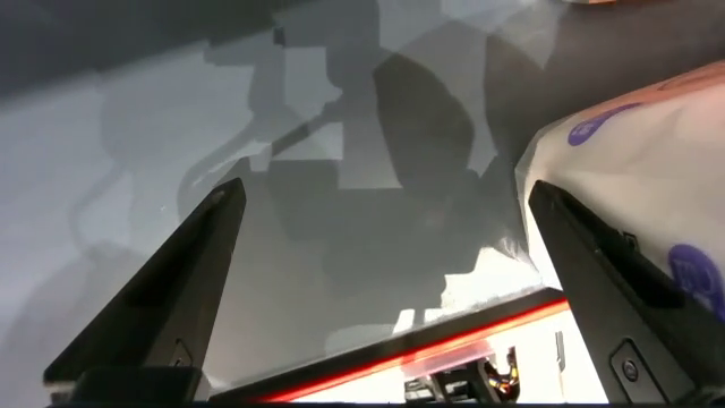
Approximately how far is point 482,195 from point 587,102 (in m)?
0.060

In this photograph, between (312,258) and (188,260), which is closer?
(188,260)

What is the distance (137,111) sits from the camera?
0.145 metres

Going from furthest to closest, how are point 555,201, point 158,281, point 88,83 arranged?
point 88,83, point 555,201, point 158,281

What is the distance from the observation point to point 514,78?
6.12 inches

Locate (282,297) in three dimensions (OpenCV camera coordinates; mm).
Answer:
(-32, 35, 154)

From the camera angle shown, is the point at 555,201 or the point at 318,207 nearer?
the point at 555,201

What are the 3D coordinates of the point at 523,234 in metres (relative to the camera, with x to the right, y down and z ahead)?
(0.070, 0.010, 0.161)

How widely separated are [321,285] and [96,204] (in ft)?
0.307

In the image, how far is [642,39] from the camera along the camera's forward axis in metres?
0.157

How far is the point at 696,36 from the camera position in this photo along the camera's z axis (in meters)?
0.158

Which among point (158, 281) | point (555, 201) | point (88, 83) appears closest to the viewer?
point (158, 281)

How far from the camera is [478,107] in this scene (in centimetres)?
15.5

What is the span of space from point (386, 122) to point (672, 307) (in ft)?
0.355

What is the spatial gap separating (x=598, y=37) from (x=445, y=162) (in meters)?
0.083

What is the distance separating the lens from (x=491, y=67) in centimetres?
15.4

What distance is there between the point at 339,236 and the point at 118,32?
0.379ft

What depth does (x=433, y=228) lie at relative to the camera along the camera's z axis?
6.19 inches

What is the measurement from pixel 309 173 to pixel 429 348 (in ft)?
0.291

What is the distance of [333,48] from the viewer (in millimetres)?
149

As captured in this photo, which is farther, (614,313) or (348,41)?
(348,41)

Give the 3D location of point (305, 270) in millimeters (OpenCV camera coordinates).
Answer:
(-23, 24, 154)

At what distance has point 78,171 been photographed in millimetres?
145
